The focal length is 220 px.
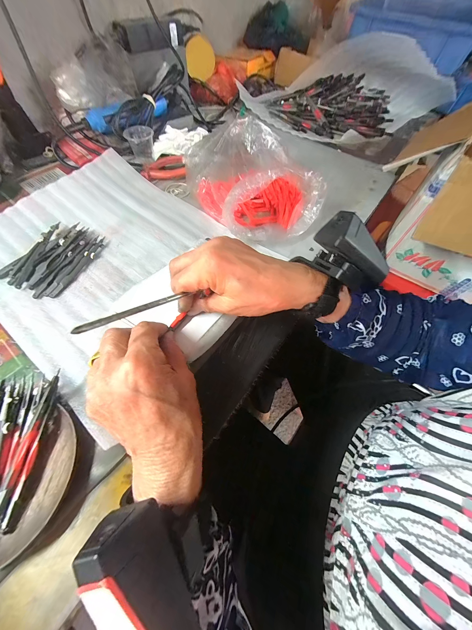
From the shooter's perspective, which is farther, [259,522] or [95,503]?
[259,522]

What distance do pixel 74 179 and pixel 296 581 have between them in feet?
2.090

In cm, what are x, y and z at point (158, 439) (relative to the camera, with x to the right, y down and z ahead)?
(-5.0, 8.1, 14.4)

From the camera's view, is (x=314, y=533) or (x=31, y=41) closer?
(x=314, y=533)

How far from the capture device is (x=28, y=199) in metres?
0.346

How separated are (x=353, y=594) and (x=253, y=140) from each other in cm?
50.7

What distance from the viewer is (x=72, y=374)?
224 millimetres

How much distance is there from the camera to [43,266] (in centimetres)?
29.0

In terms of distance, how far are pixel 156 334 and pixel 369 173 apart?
1.769 ft

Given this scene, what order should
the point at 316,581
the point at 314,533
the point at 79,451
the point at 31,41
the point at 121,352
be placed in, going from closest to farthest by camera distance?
1. the point at 121,352
2. the point at 79,451
3. the point at 316,581
4. the point at 314,533
5. the point at 31,41

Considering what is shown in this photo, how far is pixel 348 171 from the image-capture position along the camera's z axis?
460 millimetres

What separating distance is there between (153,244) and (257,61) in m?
0.724

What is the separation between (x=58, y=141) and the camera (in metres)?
0.429

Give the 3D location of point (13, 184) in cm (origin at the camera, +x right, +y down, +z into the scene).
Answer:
(-38.9, -22.8, 38.7)

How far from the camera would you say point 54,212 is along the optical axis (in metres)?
0.344

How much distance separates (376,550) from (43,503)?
0.255 metres

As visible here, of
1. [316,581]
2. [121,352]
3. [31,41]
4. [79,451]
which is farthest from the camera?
[31,41]

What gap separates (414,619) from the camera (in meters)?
0.128

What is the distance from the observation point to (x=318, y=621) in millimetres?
227

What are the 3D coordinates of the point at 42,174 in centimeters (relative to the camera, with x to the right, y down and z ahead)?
(-34.9, -25.3, 40.0)

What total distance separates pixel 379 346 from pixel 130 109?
0.587 metres

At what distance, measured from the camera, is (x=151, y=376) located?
145mm

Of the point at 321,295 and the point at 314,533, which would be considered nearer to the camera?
the point at 321,295
